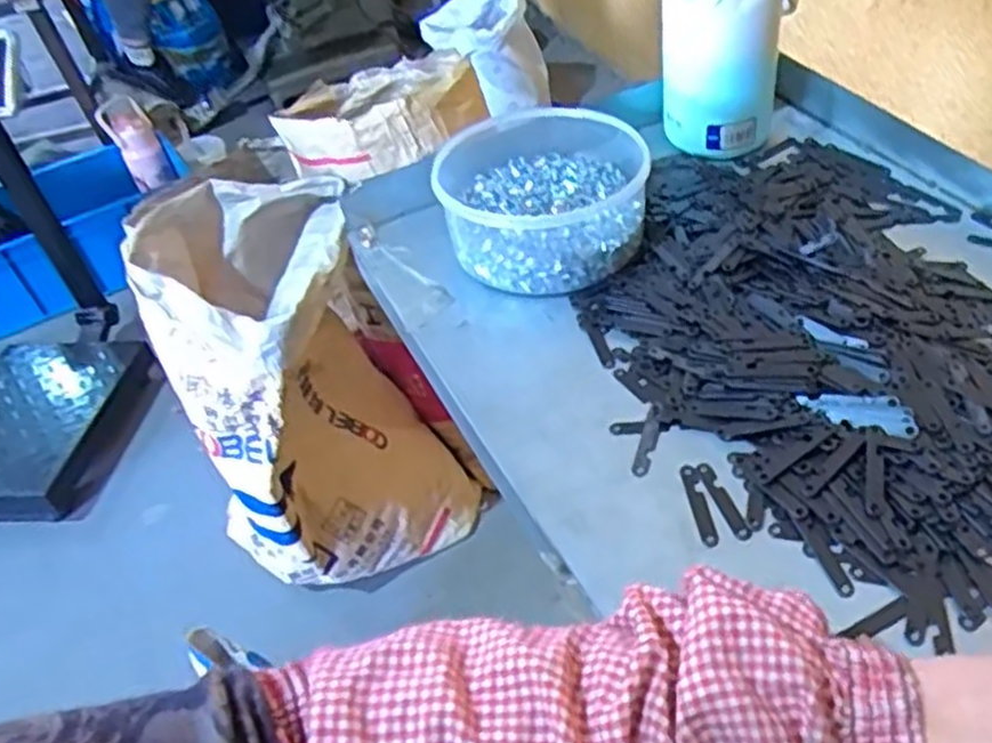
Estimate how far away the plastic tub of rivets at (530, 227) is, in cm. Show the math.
Opposite edges: (430, 185), (647, 185)
True size ≈ 15.9 cm
Size in the image = 647 - 430 = 217 px
Focal length ≈ 860 px
Distance from the camera = focal length × true size / size in the image = 860 × 15.9 / 217 = 63.0 cm
